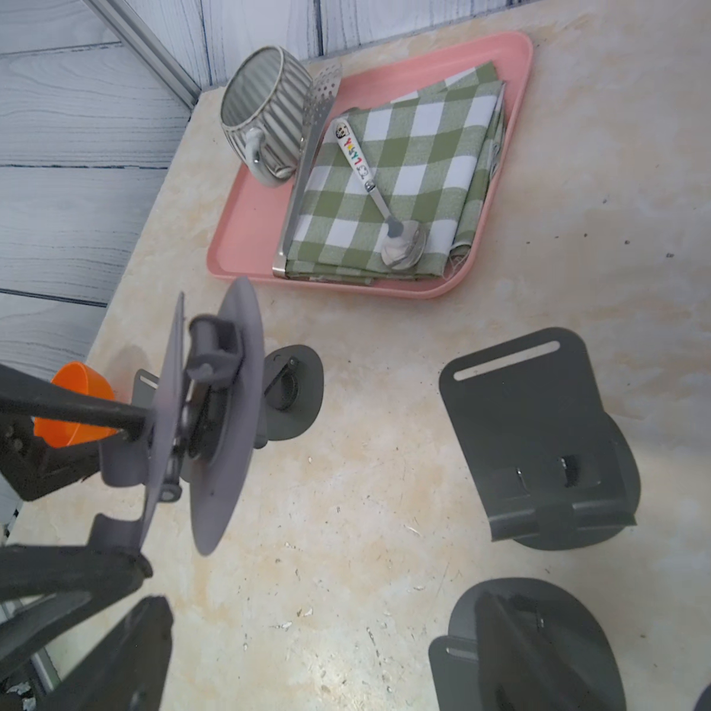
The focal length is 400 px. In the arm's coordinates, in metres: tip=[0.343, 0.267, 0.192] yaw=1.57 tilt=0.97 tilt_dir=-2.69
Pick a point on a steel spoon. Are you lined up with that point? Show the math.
Steel spoon: pixel (403, 242)
Spot straight below the gripper: (487, 572)
Offset right in the picture: about -0.026 m
Offset up in the picture: about 0.212 m
Picture right, in the arm's axes = (cos(yaw), sin(yaw)) = (cos(1.57), sin(1.57)) = (0.001, 1.000)
Picture up, in the arm's axes = (-sin(yaw), cos(yaw)) = (-1.000, 0.001)
Move = offset right * picture right + offset up * picture up = -0.026 * (0.001, 1.000) + 0.212 * (-1.000, 0.001) = (-0.212, -0.026) m
Goal = tip + move = (0.343, 0.267) + (-0.212, -0.026) = (0.131, 0.241) m
Length of the move = sqrt((-0.212)^2 + (-0.026)^2) = 0.214 m
Lined up (within 0.02 m)? 0.214 >= 0.02, so no
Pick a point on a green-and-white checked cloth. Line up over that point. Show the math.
Green-and-white checked cloth: pixel (403, 179)
Spot straight below the gripper: (487, 572)
Offset right in the picture: about -0.026 m
Offset up in the picture: about 0.281 m
Picture right, in the arm's axes = (cos(yaw), sin(yaw)) = (cos(1.57), sin(1.57)) = (0.001, 1.000)
Picture up, in the arm's axes = (-sin(yaw), cos(yaw)) = (-1.000, 0.001)
Move = offset right * picture right + offset up * picture up = -0.026 * (0.001, 1.000) + 0.281 * (-1.000, 0.001) = (-0.281, -0.026) m
Goal = tip + move = (0.343, 0.267) + (-0.281, -0.026) = (0.062, 0.241) m
Length of the move = sqrt((-0.281)^2 + (-0.026)^2) = 0.282 m
Lined up before the move (within 0.02 m)? 0.282 >= 0.02, so no
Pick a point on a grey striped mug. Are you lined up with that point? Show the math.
Grey striped mug: pixel (265, 111)
Spot straight below the gripper: (487, 572)
Offset right in the picture: about -0.127 m
Offset up in the picture: about 0.352 m
Picture right, in the arm's axes = (cos(yaw), sin(yaw)) = (cos(1.57), sin(1.57)) = (0.001, 1.000)
Picture up, in the arm's axes = (-sin(yaw), cos(yaw)) = (-1.000, 0.001)
Move = offset right * picture right + offset up * picture up = -0.127 * (0.001, 1.000) + 0.352 * (-1.000, 0.001) = (-0.352, -0.127) m
Goal = tip + move = (0.343, 0.267) + (-0.352, -0.127) = (-0.009, 0.140) m
Length of the move = sqrt((-0.352)^2 + (-0.127)^2) = 0.374 m
Lined up (within 0.02 m)? 0.374 >= 0.02, so no
